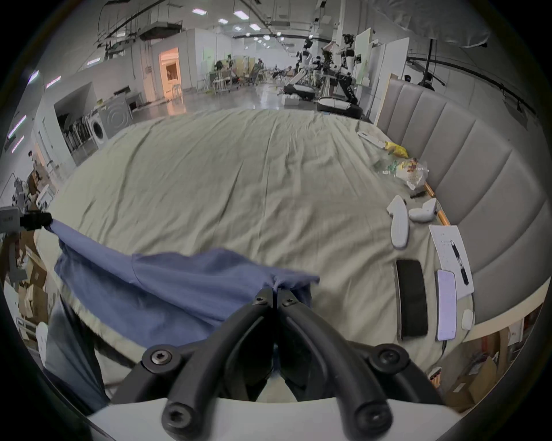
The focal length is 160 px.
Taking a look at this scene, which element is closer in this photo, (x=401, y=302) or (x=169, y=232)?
(x=401, y=302)

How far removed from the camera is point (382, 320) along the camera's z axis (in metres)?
0.193

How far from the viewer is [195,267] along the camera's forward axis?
0.737ft

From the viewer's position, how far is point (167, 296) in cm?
17.5

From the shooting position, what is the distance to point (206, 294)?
18.6 cm

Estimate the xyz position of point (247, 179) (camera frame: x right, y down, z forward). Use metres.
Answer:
(-0.067, -0.098, 0.377)

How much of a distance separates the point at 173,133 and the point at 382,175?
0.858m

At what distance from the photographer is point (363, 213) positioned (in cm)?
33.1

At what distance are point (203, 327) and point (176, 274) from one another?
8.3cm

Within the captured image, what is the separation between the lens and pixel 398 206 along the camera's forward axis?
1.012ft

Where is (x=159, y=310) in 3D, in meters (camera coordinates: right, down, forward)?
(-0.175, 0.135, 0.179)

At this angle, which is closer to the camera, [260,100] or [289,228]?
[289,228]

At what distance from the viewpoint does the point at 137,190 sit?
1.115 ft

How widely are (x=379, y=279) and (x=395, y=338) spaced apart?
0.111 m

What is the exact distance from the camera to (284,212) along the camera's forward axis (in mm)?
320

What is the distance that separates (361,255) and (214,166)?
0.410 meters

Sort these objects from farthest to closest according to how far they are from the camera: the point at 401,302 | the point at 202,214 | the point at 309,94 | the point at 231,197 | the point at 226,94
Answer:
the point at 226,94 → the point at 309,94 → the point at 231,197 → the point at 202,214 → the point at 401,302

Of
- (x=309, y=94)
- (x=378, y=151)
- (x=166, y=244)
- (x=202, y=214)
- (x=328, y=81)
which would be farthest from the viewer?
(x=309, y=94)

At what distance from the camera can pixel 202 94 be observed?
4.031 meters

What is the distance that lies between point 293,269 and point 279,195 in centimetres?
16.7

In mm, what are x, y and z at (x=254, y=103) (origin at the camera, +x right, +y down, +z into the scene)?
(-484, -2566, 2944)

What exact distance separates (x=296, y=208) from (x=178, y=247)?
23.9 cm

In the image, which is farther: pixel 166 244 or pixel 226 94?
pixel 226 94
